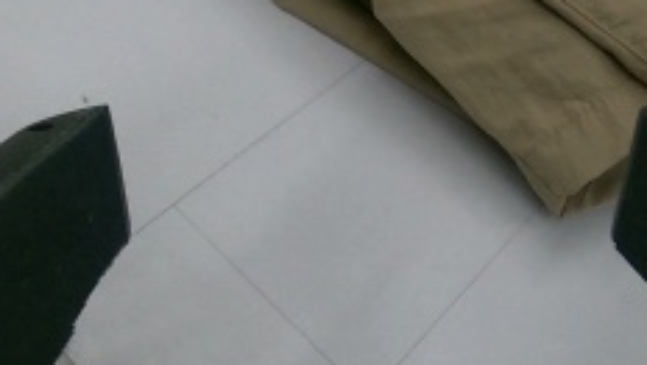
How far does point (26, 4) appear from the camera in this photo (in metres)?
0.25

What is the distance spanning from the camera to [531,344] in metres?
0.19

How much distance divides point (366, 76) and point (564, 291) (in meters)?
0.11

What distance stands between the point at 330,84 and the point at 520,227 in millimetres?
92

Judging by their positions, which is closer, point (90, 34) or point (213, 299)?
point (213, 299)

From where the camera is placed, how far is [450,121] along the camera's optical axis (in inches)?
9.47

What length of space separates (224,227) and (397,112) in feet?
0.27

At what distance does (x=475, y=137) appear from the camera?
0.779ft

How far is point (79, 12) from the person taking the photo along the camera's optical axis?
25.1cm

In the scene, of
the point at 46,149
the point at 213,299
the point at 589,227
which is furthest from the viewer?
the point at 589,227

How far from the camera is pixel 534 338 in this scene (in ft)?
0.64

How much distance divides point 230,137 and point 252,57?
4.2cm

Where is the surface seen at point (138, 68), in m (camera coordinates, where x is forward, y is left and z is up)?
(0.238, 0.073, 0.045)

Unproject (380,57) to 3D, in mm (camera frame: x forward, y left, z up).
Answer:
(250, -23, 52)

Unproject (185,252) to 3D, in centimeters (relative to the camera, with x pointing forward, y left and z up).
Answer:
(19.8, 4.5, -2.3)

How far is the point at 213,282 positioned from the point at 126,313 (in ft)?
0.09

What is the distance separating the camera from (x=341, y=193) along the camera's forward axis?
0.22m

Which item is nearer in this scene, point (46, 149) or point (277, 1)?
point (46, 149)

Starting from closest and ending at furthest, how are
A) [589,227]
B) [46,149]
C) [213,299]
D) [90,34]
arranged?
[46,149], [213,299], [589,227], [90,34]

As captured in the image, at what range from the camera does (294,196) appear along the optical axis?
0.21 metres

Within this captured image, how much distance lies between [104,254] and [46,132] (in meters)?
0.02

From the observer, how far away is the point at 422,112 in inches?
9.51

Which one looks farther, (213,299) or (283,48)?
(283,48)
